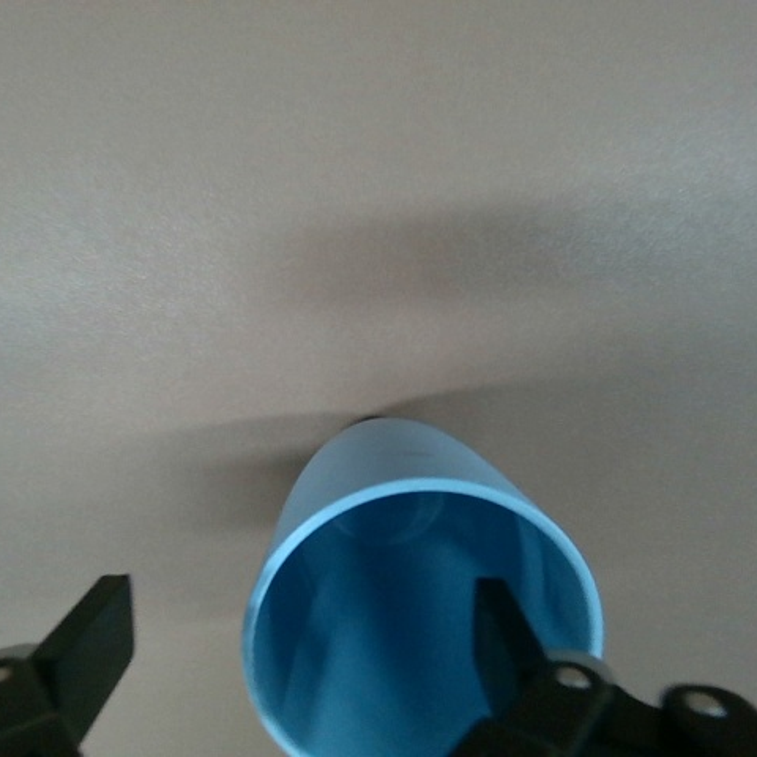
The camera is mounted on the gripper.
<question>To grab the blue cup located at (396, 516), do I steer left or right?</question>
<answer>Right, I think.</answer>
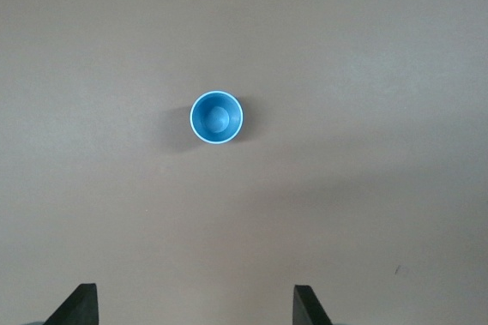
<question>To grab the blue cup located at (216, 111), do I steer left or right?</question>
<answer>Right, I think.</answer>
